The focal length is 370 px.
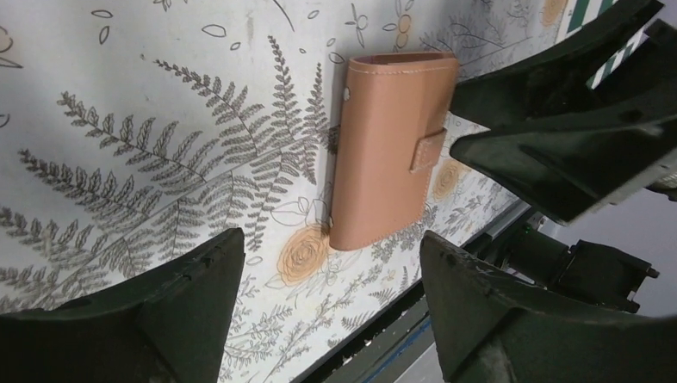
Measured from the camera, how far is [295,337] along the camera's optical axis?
0.24 meters

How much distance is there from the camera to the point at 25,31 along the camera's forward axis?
0.303 ft

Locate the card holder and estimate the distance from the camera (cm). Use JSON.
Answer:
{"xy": [389, 148], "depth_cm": 19.0}

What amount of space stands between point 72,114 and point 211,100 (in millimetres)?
43

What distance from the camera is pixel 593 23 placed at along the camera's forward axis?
214 millimetres

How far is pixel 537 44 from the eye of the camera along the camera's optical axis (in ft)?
1.03

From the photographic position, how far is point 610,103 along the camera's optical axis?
0.679ft

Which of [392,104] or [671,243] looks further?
[671,243]

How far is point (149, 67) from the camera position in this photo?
116mm

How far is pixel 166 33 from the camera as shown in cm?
11.5

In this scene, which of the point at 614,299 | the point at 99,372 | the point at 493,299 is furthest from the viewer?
the point at 614,299

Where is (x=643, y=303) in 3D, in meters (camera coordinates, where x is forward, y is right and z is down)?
(0.413, 0.341, 0.125)

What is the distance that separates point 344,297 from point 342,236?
0.08 m

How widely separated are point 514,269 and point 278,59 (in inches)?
18.65

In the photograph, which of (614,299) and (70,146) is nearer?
(70,146)

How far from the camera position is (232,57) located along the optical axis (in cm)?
13.4

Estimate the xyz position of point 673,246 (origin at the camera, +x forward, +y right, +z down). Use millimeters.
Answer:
(648, 587, 96)

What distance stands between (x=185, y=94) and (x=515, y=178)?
0.17 m
